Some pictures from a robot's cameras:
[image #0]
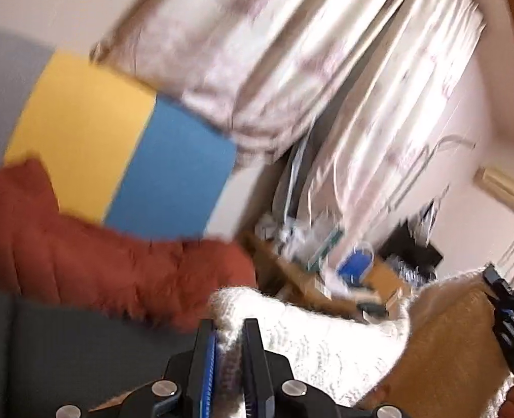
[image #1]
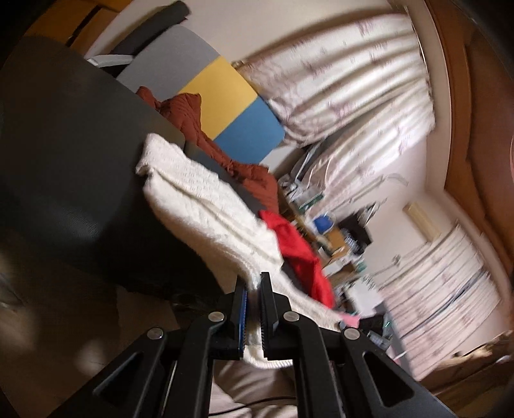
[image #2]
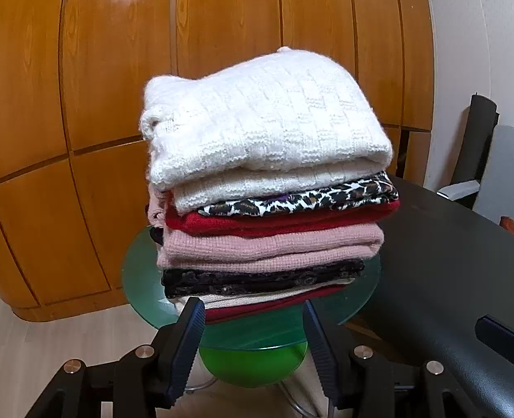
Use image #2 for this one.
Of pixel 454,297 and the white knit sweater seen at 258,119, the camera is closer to the white knit sweater seen at 258,119.
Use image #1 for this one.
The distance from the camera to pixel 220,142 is 115 centimetres.
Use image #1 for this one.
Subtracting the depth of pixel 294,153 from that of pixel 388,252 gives 98 centimetres.
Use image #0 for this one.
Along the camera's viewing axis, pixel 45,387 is 28 centimetres out.
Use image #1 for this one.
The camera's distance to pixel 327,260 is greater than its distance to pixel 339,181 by 43 centimetres.
